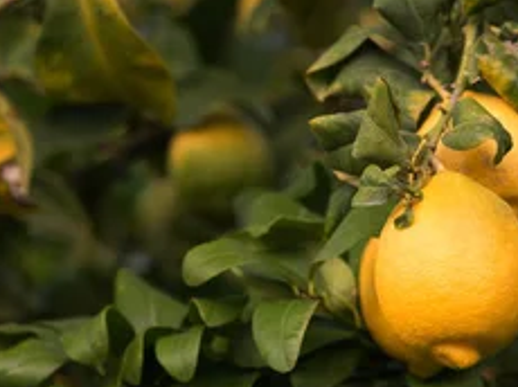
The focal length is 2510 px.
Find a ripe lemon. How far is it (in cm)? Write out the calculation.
Location: (451, 277)
Endpoints: (417, 376), (483, 187)
Size in the image = sqrt((483 - 417)^2 + (376 - 187)^2) = 200 px
True size ≈ 7.6 cm
Depth = focal length * true size / size in the image = 2510 * 7.6 / 200 = 95.4 cm
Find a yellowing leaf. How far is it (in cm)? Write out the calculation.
Location: (100, 52)
Endpoints: (50, 3), (170, 120)
Size in the image = sqrt((170 - 50)^2 + (120 - 3)^2) = 168 px
True size ≈ 7.7 cm
Depth = focal length * true size / size in the image = 2510 * 7.7 / 168 = 115.0 cm
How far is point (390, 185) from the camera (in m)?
0.947
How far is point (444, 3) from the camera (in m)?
1.007
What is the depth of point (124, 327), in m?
1.049
